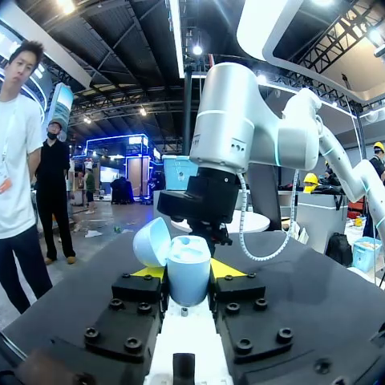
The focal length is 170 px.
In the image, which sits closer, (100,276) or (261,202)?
(100,276)

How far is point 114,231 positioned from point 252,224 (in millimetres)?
2530

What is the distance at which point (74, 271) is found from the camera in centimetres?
28.6

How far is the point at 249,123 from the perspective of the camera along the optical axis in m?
0.227

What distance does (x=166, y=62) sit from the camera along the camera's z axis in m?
3.337

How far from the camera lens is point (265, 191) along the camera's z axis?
1068 millimetres

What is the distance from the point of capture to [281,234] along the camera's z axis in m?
0.610

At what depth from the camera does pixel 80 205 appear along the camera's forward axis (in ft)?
14.363

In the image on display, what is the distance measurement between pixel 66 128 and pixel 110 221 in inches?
89.20

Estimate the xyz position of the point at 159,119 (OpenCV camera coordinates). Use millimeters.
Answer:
(-1264, -2831, 5987)

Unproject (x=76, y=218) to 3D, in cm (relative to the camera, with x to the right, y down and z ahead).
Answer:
(-280.5, 61.9, 336.4)

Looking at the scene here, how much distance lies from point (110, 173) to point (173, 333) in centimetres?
644.5

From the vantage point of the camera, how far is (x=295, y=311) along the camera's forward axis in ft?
0.595

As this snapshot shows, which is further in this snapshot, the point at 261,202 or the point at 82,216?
the point at 82,216

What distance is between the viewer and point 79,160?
550.9 centimetres

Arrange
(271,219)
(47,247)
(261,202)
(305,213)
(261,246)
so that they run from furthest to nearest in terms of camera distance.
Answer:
(305,213) → (47,247) → (261,202) → (271,219) → (261,246)

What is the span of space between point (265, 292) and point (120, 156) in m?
6.601

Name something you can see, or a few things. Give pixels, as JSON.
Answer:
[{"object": "case", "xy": [188, 261]}]
